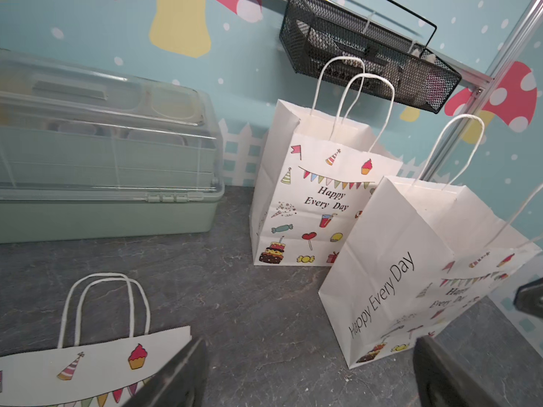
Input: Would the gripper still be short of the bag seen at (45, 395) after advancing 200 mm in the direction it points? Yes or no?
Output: No
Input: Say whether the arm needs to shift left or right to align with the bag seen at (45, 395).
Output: Left
